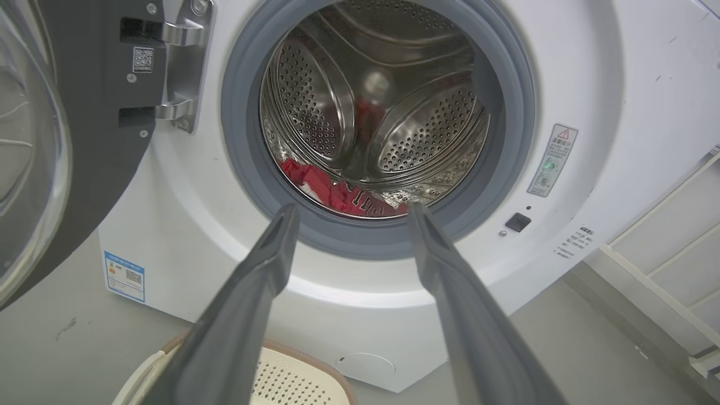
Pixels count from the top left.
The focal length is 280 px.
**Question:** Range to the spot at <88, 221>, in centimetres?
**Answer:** 26.3 cm

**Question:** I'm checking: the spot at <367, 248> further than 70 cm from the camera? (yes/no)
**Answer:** no

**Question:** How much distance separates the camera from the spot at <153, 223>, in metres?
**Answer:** 0.376 m

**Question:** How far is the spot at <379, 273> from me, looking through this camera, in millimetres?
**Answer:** 414 mm

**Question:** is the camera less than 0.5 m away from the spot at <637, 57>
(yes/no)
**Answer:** yes

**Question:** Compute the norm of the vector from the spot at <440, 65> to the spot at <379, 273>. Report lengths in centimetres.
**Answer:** 46.3 cm

